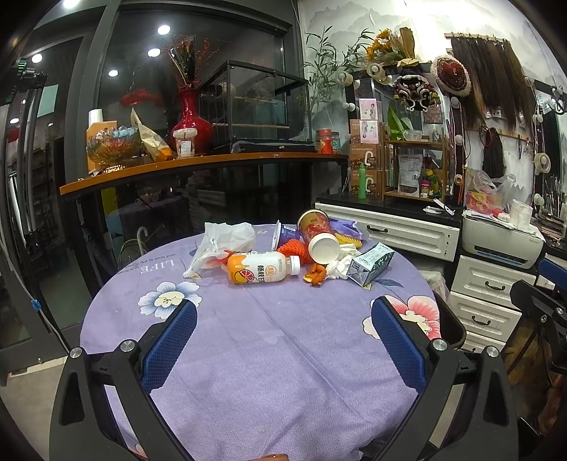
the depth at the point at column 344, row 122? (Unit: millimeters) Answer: 1311 millimeters
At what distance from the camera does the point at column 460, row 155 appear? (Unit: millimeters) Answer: 791 millimeters
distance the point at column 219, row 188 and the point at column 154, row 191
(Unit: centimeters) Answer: 67.5 centimeters
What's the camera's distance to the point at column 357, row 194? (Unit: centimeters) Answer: 127.0 centimeters
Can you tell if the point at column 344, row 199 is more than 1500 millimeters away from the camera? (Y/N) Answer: N
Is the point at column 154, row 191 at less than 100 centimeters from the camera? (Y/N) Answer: N
